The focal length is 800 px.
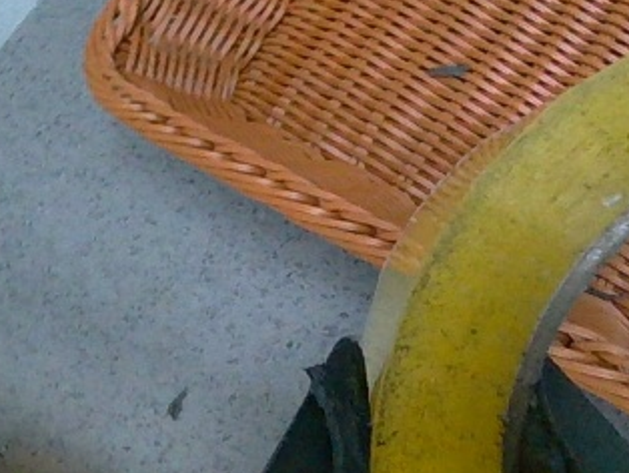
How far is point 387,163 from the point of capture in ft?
1.058

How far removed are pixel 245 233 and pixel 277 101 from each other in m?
0.060

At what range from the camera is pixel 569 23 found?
31.9 centimetres

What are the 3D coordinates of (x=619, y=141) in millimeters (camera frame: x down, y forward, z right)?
(-10, 81, 32)

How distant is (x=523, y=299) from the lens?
8.2 centimetres

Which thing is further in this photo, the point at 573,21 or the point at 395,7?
the point at 395,7

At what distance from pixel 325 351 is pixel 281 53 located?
137 millimetres

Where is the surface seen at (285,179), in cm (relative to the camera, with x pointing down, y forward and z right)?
(-1.9, 26.8, -0.9)

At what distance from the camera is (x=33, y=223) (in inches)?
14.96

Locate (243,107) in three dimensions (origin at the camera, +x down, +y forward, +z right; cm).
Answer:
(-5.7, 35.2, -3.1)

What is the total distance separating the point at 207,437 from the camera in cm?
31.3

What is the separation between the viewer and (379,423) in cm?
8.2

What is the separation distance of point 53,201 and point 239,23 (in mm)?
121

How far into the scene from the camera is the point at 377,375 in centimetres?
8.4

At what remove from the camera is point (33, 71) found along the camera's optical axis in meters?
0.418

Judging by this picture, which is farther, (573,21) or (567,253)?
(573,21)

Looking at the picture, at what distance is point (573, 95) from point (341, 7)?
0.288 metres

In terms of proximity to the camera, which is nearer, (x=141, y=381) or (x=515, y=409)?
(x=515, y=409)

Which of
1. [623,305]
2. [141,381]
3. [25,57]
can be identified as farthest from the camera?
[25,57]

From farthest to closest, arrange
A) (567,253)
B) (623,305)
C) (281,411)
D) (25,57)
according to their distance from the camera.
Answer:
1. (25,57)
2. (281,411)
3. (623,305)
4. (567,253)

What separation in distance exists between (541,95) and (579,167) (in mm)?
243

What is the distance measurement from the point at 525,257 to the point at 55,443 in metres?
0.293

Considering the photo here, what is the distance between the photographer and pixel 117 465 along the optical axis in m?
0.320
